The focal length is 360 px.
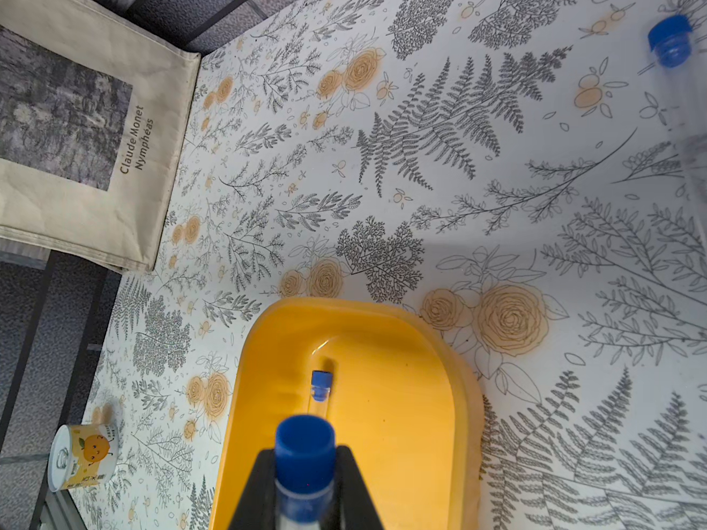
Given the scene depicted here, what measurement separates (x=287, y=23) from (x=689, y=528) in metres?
0.52

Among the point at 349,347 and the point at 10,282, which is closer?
the point at 349,347

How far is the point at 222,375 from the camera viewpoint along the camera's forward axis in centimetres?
36.5

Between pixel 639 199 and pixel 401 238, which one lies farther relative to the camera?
pixel 401 238

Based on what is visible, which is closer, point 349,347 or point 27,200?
point 349,347

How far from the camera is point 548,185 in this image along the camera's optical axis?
0.24 metres

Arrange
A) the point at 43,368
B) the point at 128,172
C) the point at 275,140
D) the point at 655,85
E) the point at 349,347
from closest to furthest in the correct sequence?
the point at 655,85
the point at 349,347
the point at 275,140
the point at 128,172
the point at 43,368

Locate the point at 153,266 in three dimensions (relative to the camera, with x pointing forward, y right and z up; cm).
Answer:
(51.1, -30.7, -0.3)

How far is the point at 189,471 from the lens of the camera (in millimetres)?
360

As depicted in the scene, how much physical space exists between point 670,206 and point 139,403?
545mm

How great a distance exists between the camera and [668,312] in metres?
0.20

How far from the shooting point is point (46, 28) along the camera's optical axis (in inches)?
17.33

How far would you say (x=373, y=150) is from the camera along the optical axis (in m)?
0.32

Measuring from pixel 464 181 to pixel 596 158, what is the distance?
0.235 ft

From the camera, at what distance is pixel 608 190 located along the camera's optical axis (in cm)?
21.9

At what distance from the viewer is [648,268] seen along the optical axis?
0.20 metres

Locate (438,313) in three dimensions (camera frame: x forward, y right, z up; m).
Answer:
(0.255, 0.055, -0.030)

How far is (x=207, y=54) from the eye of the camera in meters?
0.57

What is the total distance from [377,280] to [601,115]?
0.16m

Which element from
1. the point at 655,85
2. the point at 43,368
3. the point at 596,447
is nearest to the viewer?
the point at 596,447

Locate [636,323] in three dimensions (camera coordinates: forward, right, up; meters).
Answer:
(0.200, 0.136, -0.027)

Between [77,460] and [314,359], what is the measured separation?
374 millimetres

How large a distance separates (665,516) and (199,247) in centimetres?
44.9
